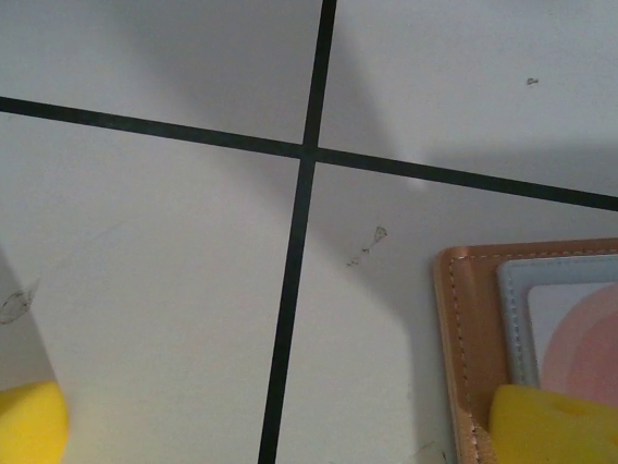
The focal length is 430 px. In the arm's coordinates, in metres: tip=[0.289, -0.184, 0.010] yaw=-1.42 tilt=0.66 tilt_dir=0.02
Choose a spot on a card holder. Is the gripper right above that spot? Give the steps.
Card holder: pixel (469, 298)
Where the gripper would land: (274, 403)
Error right in the picture ≈ 0.047 m
Error up in the picture ≈ 0.023 m
Picture right, in the arm's axes = (cos(yaw), sin(yaw)) = (cos(-1.42), sin(-1.42)) = (0.150, -0.989)
Picture up, in the arm's axes = (-sin(yaw), cos(yaw)) = (0.989, 0.150)
Move = error right * picture right + error up * picture up = 0.047 * (0.150, -0.989) + 0.023 * (0.989, 0.150) = (0.030, -0.043) m
New position = tip + move = (0.289, -0.184) + (0.030, -0.043) = (0.319, -0.227) m
Length of the move = sqrt(0.030^2 + (-0.043)^2) = 0.052 m
Lined up (within 0.02 m)? 0.052 >= 0.02, so no
